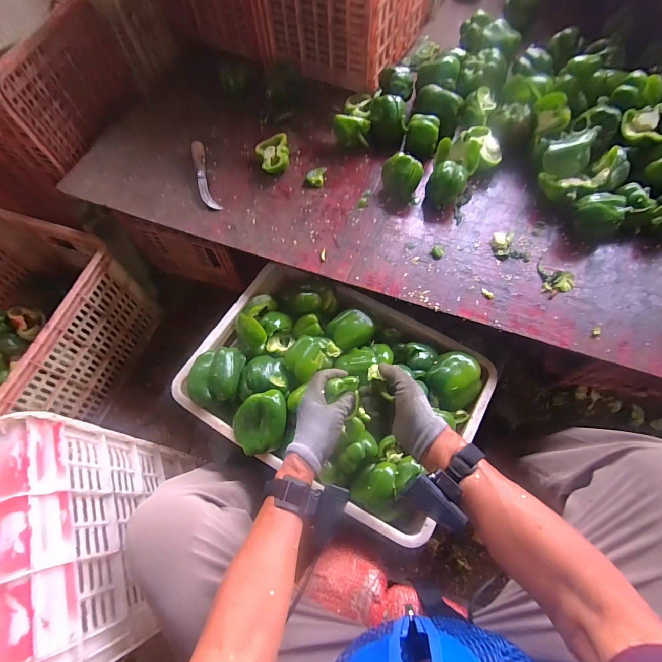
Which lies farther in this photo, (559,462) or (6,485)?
(559,462)

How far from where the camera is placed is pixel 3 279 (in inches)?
41.62

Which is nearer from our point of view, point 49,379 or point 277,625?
point 277,625

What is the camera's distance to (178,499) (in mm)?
418

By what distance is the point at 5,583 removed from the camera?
0.336 meters

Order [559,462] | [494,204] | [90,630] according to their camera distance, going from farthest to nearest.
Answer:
[494,204]
[559,462]
[90,630]

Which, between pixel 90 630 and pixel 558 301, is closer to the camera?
pixel 90 630

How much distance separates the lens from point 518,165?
30.45 inches

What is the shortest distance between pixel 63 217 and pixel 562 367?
5.153 ft

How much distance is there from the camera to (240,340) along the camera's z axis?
2.257ft

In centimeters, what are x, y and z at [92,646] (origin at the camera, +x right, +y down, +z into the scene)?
(-25.8, 34.4, 36.6)

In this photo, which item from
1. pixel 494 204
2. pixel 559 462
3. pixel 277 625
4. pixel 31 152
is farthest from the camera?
pixel 31 152

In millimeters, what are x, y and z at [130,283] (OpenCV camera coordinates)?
(-519, -119, 938)

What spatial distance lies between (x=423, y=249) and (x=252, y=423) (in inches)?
18.03

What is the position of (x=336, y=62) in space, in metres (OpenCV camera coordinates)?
(0.016, -0.633, 0.872)

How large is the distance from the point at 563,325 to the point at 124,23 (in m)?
1.293

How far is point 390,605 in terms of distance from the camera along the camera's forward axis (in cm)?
48.1

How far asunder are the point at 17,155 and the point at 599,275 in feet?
4.694

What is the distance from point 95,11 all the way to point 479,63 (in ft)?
3.190

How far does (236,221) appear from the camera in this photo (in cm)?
73.7

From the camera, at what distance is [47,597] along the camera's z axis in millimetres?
341

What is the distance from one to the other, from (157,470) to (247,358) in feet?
0.880

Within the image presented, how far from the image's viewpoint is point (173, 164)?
83.1 cm
